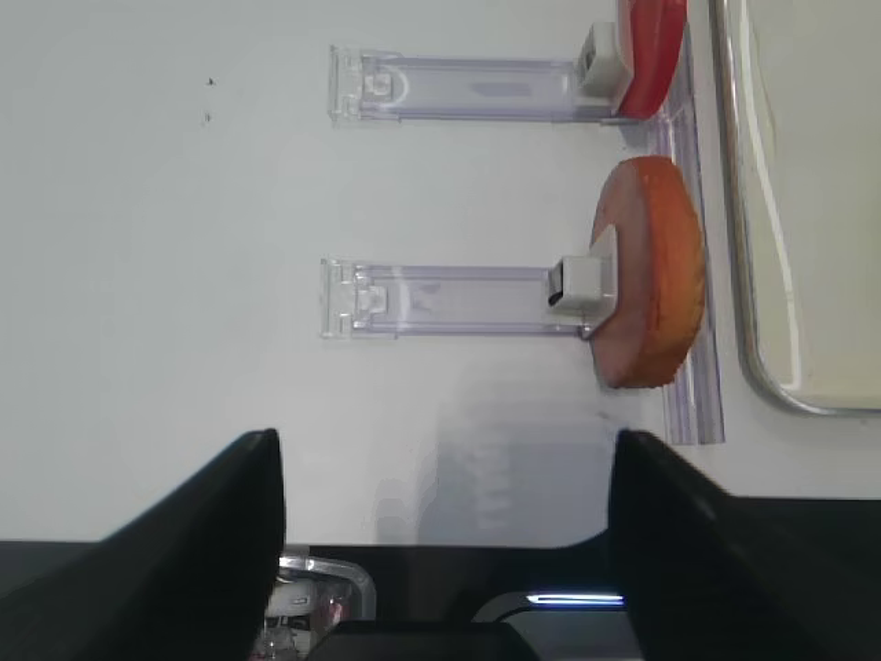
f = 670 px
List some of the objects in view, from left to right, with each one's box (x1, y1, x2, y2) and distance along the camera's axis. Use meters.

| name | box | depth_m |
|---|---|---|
| clear plastic rail | [321, 229, 617, 339] | 0.286 |
| clear plastic rail | [329, 47, 614, 123] | 0.353 |
| brown round slice | [591, 156, 705, 388] | 0.236 |
| red round object | [618, 0, 687, 120] | 0.289 |
| metal tray | [713, 0, 881, 416] | 0.332 |

